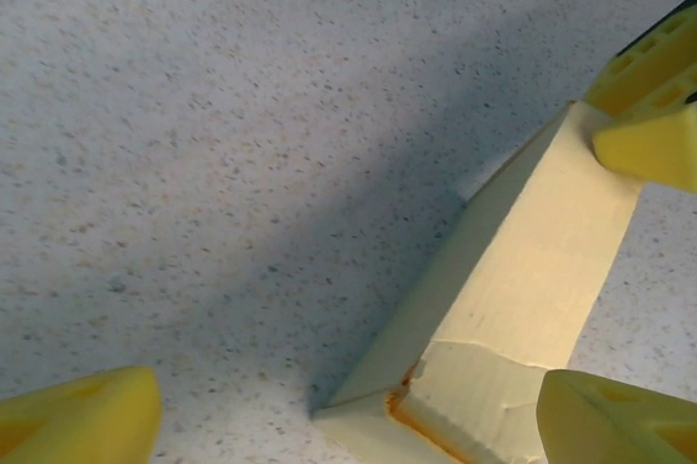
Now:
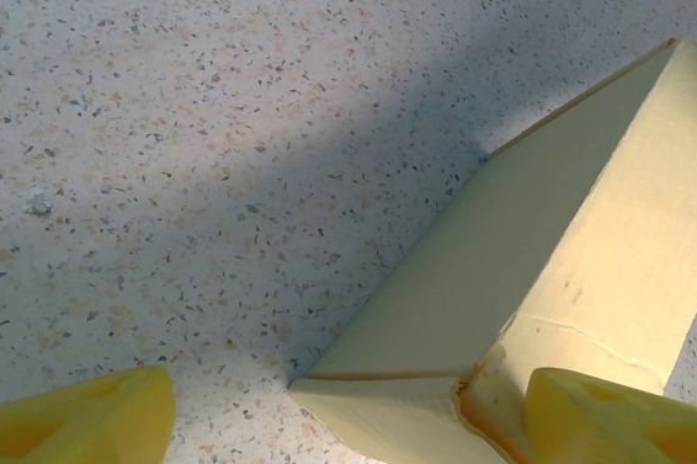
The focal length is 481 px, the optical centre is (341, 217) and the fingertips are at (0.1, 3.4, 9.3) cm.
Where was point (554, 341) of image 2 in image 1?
[464, 356]
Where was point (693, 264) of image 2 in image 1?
[580, 285]
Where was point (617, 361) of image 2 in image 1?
[517, 365]
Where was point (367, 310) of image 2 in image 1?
[370, 340]
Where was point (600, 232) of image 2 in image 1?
[499, 271]
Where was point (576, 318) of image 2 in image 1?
[481, 337]
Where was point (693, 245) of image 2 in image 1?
[580, 271]
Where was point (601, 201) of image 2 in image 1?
[500, 247]
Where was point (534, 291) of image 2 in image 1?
[444, 322]
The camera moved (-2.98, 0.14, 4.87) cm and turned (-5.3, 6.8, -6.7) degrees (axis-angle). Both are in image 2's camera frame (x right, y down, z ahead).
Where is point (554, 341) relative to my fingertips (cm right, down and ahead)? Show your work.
Same point in image 1: (464, 356)
Lens distortion: small
Corrected for the turn = (464, 356) rotated by (5.3, -6.8, 6.7) degrees = (389, 316)
Disparity in x = 389 - 554 = -165 px
Pixels from centre = 389 - 341 = 48 px
Depth = (focal length * move right - pixels from centre * move ahead) / disparity = (481 * (-2.98) - 48 * 4.87) / (-165) = (-1433.38 - 233.76) / (-165) = -1667.14 / (-165) = 10.1 cm
Right of the camera = (x - centre x) * depth / focal length = (554 - 341) * 10.1 / 481 = 4.5 cm
Down from the camera = (y - centre y) * depth / focal length = (341 - 217) * 10.1 / 481 = 2.6 cm
From the fingertips = (right, down, depth) - fingertips = (4.5, 2.6, 10.1) - (0.1, 3.4, 9.3) = (4.4, -0.8, 0.8) cm
Between the fingers? maybe
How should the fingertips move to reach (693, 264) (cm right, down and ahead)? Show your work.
Same point in image 1: (580, 285)
Lens distortion: small
Corrected for the turn = (580, 285) rotated by (5.3, -6.8, 6.7) degrees = (504, 260)
Disparity in x = 504 - 693 = -189 px
Pixels from centre = 504 - 341 = 163 px
Depth = (focal length * move right - pixels from centre * move ahead) / disparity = (481 * (-2.98) - 163 * 4.87) / (-189) = (-1433.38 - 793.81) / (-189) = -2227.19 / (-189) = 11.8 cm
Right of the camera: about 8.8 cm
Down from the camera: about 1.2 cm
From the fingertips = (right, down, depth) - fingertips = (8.8, 1.2, 11.8) - (0.1, 3.4, 9.3) = (8.7, -2.2, 2.5) cm
Between the fingers? no
